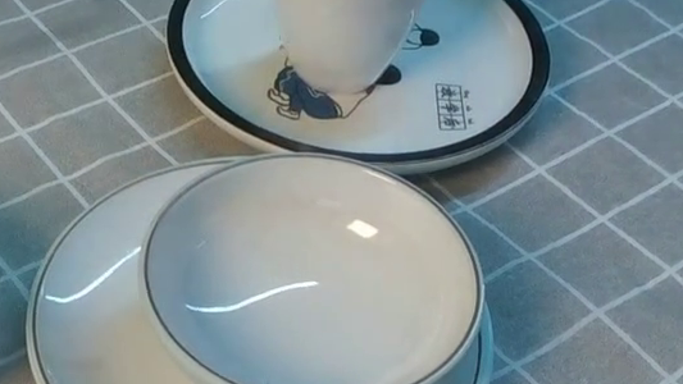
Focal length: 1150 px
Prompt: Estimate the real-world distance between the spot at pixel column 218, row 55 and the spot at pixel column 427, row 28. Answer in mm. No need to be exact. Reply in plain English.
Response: They're about 117 millimetres apart.

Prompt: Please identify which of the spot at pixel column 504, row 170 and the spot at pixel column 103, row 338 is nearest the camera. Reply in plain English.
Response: That would be the spot at pixel column 103, row 338.

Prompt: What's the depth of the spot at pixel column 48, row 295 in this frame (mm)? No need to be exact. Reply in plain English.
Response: It's about 449 millimetres away.

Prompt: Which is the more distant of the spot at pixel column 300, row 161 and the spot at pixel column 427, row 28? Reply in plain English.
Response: Looks like the spot at pixel column 427, row 28.

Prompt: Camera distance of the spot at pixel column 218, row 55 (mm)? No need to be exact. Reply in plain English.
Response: Depth: 582 millimetres.

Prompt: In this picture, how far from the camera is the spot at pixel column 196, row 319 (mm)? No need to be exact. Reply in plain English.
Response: 454 millimetres, roughly.

